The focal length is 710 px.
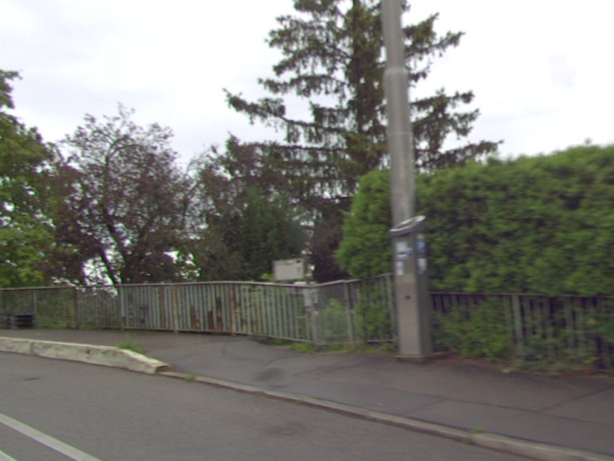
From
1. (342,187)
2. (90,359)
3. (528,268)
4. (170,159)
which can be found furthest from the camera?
(342,187)

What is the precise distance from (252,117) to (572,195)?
53.9 ft

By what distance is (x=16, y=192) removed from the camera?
24.7 m

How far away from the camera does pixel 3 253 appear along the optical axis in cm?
2368

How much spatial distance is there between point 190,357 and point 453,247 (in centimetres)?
432

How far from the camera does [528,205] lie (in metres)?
7.98

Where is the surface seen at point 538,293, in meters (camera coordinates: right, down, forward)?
(2.67, 0.71, 7.92)

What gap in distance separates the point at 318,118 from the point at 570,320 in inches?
651

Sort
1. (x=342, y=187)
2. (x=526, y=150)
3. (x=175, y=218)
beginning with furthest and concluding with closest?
1. (x=342, y=187)
2. (x=175, y=218)
3. (x=526, y=150)

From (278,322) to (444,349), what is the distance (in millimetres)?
6154

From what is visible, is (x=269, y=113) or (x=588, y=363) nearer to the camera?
(x=588, y=363)

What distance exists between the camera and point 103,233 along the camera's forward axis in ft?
58.3

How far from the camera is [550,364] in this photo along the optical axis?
7.59m

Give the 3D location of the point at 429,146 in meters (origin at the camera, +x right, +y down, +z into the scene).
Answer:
(3.66, -2.43, 20.96)

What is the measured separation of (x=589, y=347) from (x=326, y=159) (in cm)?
1584

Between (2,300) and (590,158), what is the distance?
1964 centimetres

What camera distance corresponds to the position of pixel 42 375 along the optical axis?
35.9 feet

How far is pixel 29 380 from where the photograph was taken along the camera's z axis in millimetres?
10387

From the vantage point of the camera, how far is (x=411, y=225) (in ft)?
29.8

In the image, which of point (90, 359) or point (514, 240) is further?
point (90, 359)

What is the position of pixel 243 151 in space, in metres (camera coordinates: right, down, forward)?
(-1.66, -2.12, 20.52)

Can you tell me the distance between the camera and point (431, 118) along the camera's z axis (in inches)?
804
